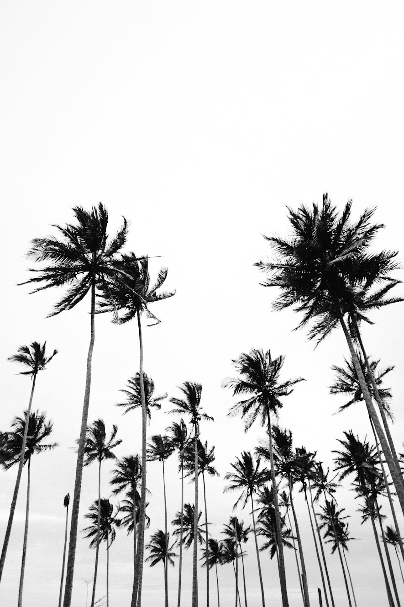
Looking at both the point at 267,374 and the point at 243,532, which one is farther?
the point at 243,532

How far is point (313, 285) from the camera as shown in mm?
17758

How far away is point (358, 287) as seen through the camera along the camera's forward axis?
1820cm

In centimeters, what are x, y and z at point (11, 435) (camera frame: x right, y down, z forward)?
(-1359, 938, 2868)

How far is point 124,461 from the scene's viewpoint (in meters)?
38.3

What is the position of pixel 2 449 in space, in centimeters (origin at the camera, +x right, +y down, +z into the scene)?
(-1491, 1090, 3008)

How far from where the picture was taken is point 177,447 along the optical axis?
32.7 meters

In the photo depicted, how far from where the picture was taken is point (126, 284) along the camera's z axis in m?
20.0

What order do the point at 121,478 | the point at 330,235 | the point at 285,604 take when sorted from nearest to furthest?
the point at 330,235 < the point at 285,604 < the point at 121,478

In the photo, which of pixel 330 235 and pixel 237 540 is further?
pixel 237 540

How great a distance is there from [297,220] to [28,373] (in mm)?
19975

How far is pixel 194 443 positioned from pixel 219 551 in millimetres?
33351

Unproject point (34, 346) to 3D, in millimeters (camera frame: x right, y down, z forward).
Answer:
(-11248, 2873, 27239)

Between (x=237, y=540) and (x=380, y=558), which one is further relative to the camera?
(x=237, y=540)

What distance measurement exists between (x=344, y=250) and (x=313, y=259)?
136 cm

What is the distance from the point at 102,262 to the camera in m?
17.5

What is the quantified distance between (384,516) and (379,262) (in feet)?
102

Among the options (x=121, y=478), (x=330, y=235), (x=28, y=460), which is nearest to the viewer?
(x=330, y=235)

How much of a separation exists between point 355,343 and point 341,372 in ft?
12.6

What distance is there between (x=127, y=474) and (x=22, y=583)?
43.7 feet

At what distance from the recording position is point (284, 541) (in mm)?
43590

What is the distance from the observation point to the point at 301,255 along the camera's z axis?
16553 millimetres

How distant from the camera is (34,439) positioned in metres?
28.9
